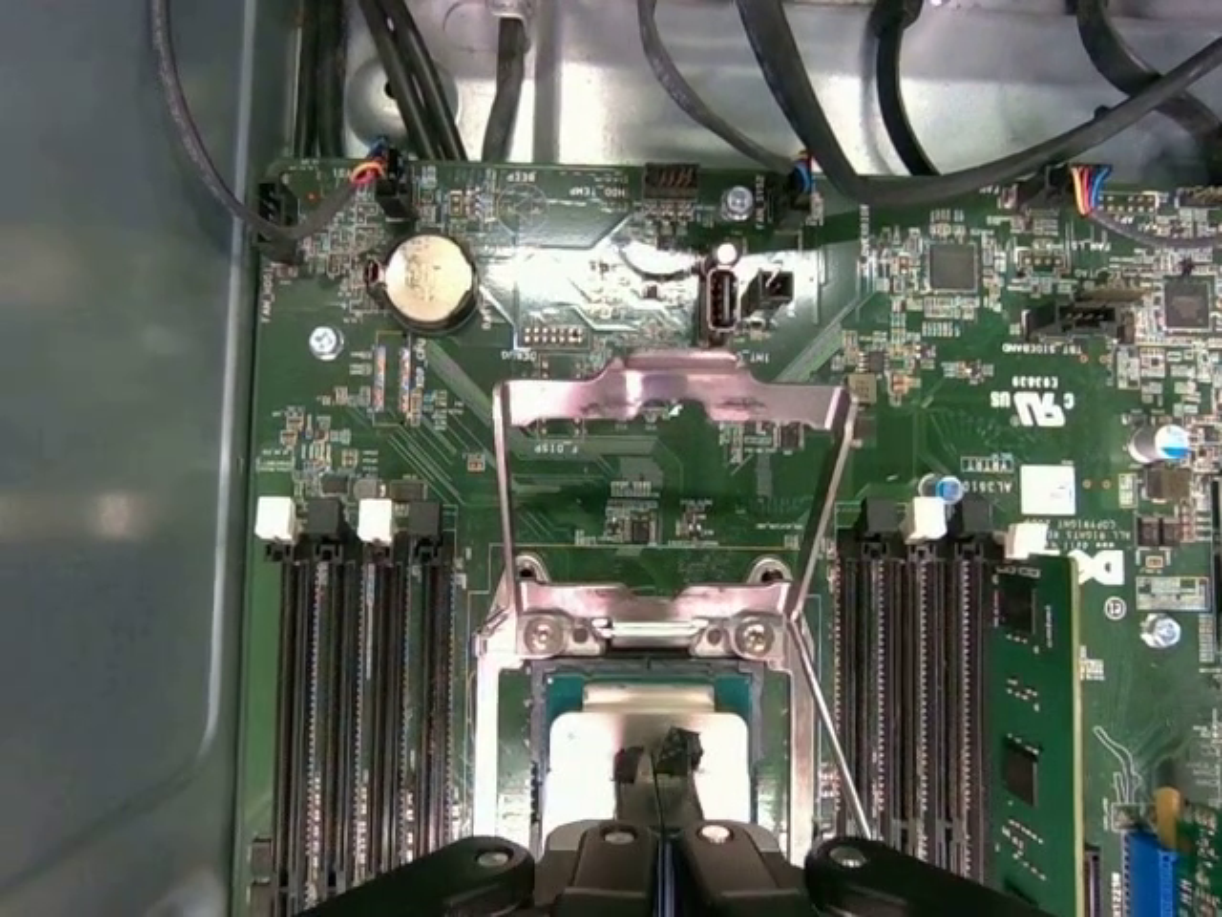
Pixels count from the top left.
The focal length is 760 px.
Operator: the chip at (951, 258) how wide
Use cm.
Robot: 1.2
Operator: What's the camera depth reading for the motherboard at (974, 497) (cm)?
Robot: 16.1
